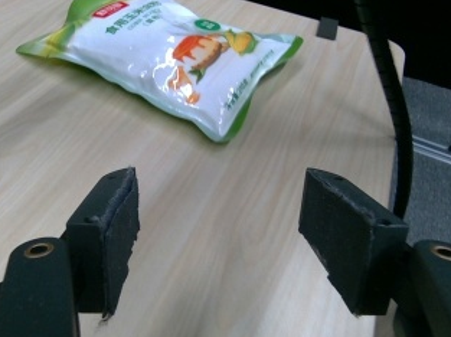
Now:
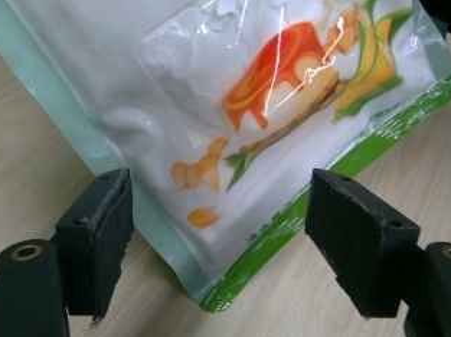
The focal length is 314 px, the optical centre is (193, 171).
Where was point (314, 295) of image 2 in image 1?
[237, 222]
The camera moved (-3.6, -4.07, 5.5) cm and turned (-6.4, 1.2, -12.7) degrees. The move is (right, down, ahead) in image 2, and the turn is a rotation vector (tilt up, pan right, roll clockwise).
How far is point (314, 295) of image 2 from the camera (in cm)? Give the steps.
Match in image 1: (237, 222)
Lens distortion: small
With the camera's turn undone = (237, 222) rotated by (6.4, -1.2, 12.7) degrees = (222, 194)
Disparity in y = 194 - 295 = -101 px
Pixels from centre = 194 - 171 = 23 px
Depth = (focal length × move down - pixels from centre × move ahead) / disparity = (314 × (-4.07) - 23 × 5.5) / (-101) = (-1277.98 - 126.5) / (-101) = -1404.48 / (-101) = 13.9 cm
